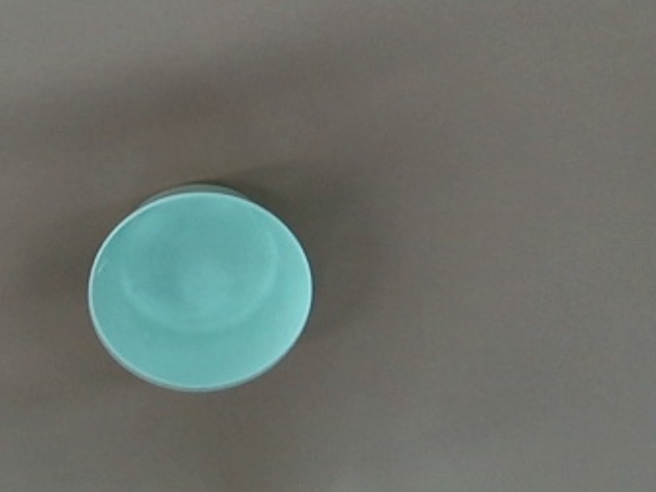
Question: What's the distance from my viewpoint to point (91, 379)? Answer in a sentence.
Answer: Its depth is about 18.3 inches.

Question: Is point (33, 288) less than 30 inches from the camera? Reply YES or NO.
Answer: YES

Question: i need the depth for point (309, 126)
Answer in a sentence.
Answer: That's 16.5 inches.

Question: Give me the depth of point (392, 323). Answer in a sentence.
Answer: It's 19.2 inches away.

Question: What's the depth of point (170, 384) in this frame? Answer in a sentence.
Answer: The depth is 16.9 inches.

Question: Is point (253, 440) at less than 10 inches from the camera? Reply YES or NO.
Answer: NO

